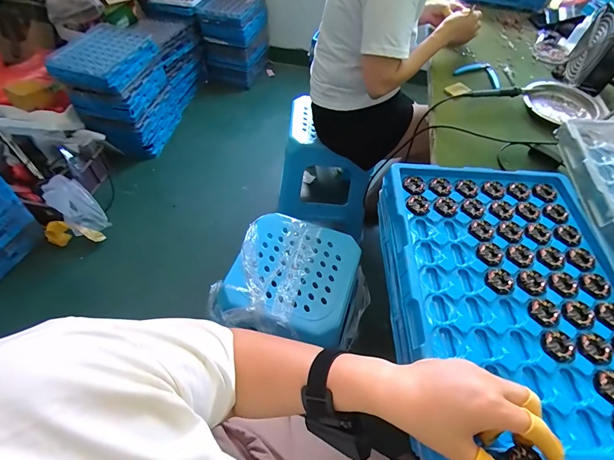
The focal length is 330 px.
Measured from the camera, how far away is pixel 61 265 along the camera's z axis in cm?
136.5

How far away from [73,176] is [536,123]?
1.692 meters

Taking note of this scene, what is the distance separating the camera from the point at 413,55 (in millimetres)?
754

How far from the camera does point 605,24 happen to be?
2.380 feet

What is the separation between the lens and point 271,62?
212.4 cm

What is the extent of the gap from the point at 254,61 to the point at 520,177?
191.9 centimetres

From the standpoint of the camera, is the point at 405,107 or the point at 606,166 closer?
the point at 606,166

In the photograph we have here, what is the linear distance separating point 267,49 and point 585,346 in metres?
2.228

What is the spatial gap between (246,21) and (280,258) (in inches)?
62.36

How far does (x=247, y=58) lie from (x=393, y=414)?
2.063 m

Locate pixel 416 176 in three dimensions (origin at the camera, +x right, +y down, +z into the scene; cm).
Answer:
(16.4, -8.0, 49.3)

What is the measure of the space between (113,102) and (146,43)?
0.311m

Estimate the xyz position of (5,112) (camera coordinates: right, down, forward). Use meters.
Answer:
(-1.353, -0.529, 1.474)

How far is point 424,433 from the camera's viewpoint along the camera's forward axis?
0.275 m

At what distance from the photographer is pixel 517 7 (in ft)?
3.433

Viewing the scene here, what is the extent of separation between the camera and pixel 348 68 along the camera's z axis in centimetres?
84.1

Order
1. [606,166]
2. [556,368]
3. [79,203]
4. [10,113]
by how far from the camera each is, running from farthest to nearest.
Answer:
[10,113], [79,203], [606,166], [556,368]

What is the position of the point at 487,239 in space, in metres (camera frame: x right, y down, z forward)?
(0.238, 0.013, 0.432)

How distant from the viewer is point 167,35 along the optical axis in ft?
5.461

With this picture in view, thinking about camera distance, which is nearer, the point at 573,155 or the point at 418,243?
the point at 418,243

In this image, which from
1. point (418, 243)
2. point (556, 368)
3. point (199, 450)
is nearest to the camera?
point (199, 450)

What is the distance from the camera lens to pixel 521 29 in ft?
3.169

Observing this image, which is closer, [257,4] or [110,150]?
[110,150]
